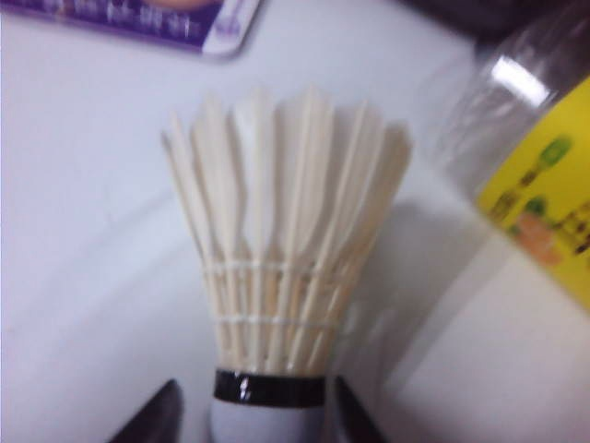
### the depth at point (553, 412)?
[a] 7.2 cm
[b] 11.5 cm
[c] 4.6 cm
[b]

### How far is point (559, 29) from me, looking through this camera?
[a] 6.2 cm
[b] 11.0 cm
[b]

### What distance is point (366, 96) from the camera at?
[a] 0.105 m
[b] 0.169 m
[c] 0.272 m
[b]

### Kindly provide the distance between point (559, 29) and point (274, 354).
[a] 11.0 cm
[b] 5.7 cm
[a]

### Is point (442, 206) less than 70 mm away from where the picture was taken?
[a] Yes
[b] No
[b]

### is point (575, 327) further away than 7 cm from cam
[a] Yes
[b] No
[a]

